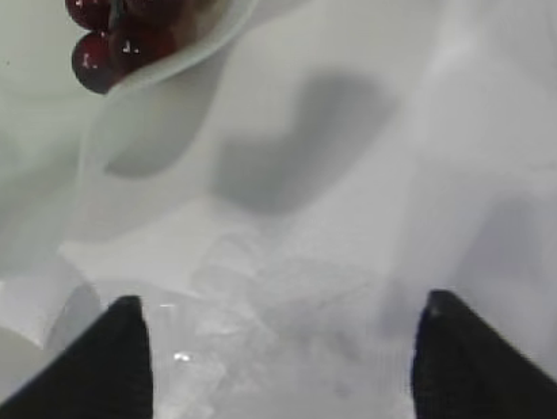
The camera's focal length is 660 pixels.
Q1. I'm checking: the spot at <289, 141> further than 9 cm from the camera? Yes or no?
A1. yes

Q2. Which is the more distant of the spot at <178, 145> and the spot at <542, 387>?
A2. the spot at <178, 145>

Q3. Where along the depth axis is the crumpled plastic sheet near <282, 416>, counting from the camera in centimetres?
A3. about 17.6 cm

Q4. What's the depth of the spot at <198, 11> in this frame in centimetres?
A4. about 19.0 cm

